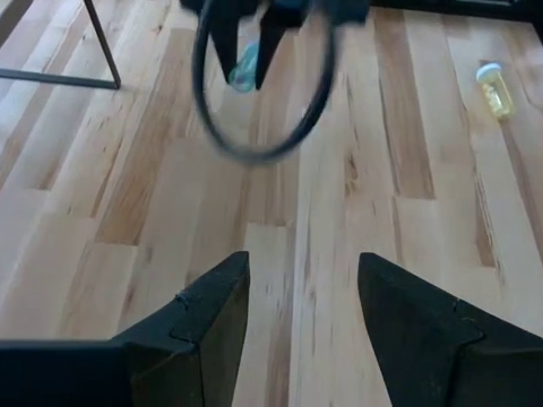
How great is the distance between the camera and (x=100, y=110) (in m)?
0.378

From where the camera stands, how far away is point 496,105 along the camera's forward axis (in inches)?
15.99

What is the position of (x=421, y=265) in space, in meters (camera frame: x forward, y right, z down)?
(0.311, 0.129, 0.053)

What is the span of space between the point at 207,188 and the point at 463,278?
23.7cm

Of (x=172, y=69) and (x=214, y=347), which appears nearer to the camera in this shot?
(x=214, y=347)

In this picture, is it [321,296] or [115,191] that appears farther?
[115,191]

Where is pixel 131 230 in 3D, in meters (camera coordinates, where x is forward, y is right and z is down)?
(0.313, -0.119, 0.023)

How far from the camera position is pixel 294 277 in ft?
0.982

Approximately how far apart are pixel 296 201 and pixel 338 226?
0.044 m

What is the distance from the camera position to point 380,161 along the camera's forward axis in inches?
14.34

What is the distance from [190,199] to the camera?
331mm

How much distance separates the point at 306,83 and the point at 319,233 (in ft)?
0.612

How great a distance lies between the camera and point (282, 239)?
0.316m

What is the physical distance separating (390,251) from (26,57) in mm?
440

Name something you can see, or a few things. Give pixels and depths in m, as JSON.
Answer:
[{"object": "yellow bottle", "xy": [496, 88], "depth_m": 0.415}]

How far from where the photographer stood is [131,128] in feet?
1.207

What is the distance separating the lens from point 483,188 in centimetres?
35.4

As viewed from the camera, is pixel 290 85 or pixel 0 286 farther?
pixel 290 85
